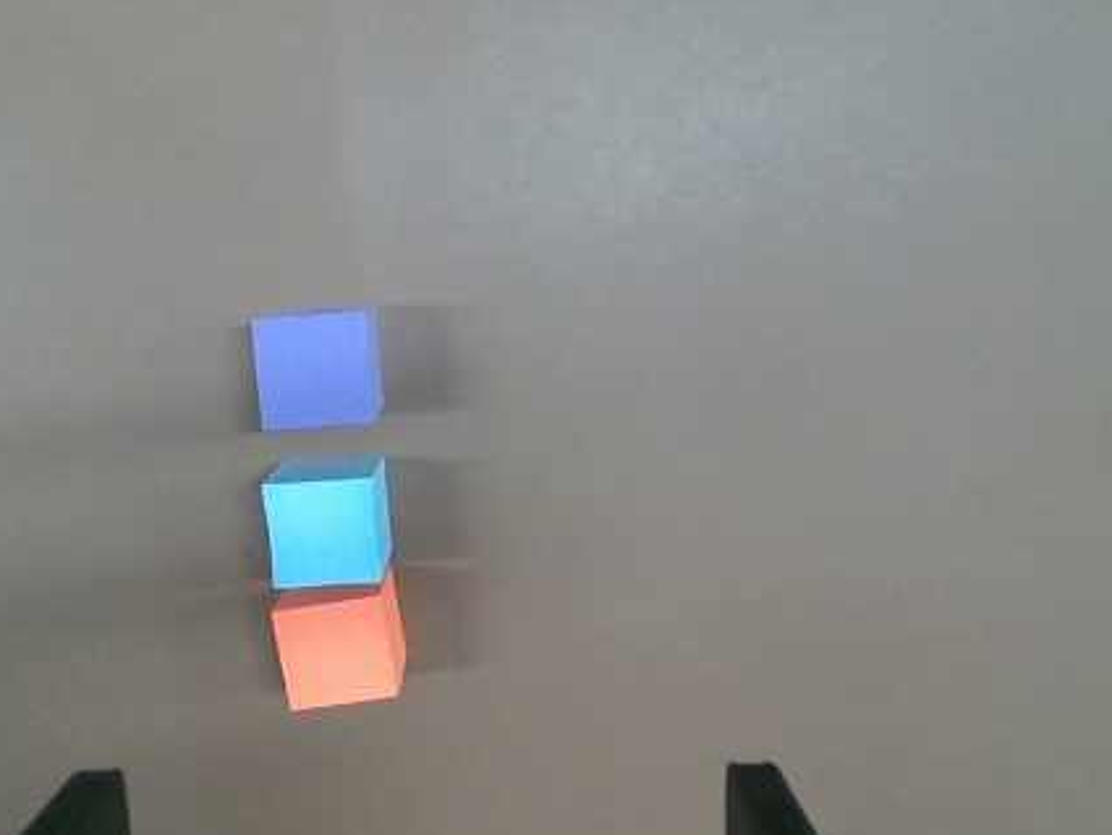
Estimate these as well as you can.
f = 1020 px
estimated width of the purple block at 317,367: 7 centimetres.
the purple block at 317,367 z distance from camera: 53 centimetres.
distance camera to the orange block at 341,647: 56 centimetres.
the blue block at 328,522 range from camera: 55 centimetres.
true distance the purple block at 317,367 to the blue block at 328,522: 8 centimetres.
